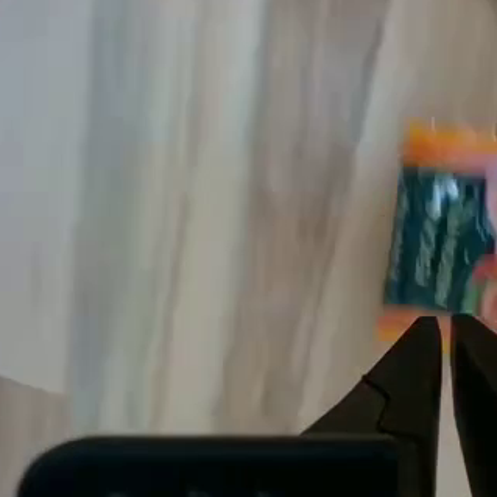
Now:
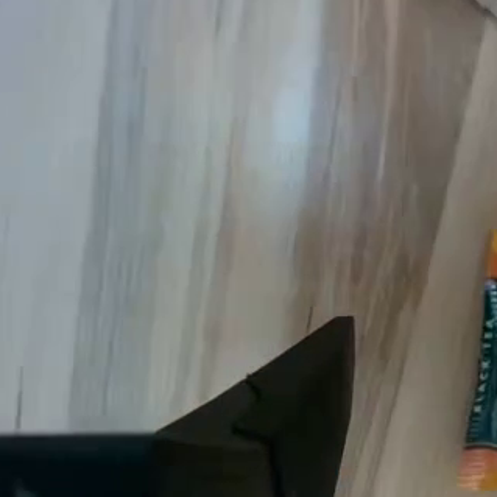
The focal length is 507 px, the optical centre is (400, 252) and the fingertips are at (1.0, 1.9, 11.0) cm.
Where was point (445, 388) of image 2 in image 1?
[369, 262]
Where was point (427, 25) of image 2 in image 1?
out of view
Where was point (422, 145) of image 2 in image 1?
[350, 48]
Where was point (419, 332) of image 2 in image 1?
[349, 212]
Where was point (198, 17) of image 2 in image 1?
out of view
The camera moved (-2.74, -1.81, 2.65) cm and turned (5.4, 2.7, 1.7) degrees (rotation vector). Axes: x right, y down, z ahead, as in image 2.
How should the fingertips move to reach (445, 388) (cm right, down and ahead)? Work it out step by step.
In image 1: (369, 262)
Lens distortion: small
Without the rotation = (369, 262) rotated by (-5.4, -2.7, -1.7) degrees = (346, 311)
Disparity in x = 346 - 445 = -99 px
Pixels from centre = 346 - 400 = -54 px
Depth = (focal length · move right - pixels from centre · move ahead) / disparity = (507 · (-2.74) - (-54) · 2.65) / (-99) = (-1389.18 - (-143.1)) / (-99) = -1246.08 / (-99) = 12.6 cm
Right of the camera = (x - centre x) · depth / focal length = (445 - 400) · 12.6 / 507 = 1.1 cm
Down from the camera = (y - centre y) · depth / focal length = (388 - 252) · 12.6 / 507 = 3.4 cm
Offset = (right, down, depth) - fingertips = (1.1, 3.4, 12.6) - (1.0, 1.9, 11.0) = (0.1, 1.5, 1.6) cm
Is that point where the fingertips would close? no
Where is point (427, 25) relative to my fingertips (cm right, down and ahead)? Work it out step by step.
In image 1: out of view, so can't triangulate
Depth ≈ 11.4 cm
Right of the camera = (x - centre x) · depth / focal length = (427 - 400) · 11.4 / 507 = 0.6 cm
Down from the camera = (y - centre y) · depth / focal length = (25 - 252) · 11.4 / 507 = -5.1 cm
Offset = (right, down, depth) - fingertips = (0.6, -5.1, 11.4) - (1.0, 1.9, 11.0) = (-0.4, -7.0, 0.4) cm
Is that point where the fingertips would close? no
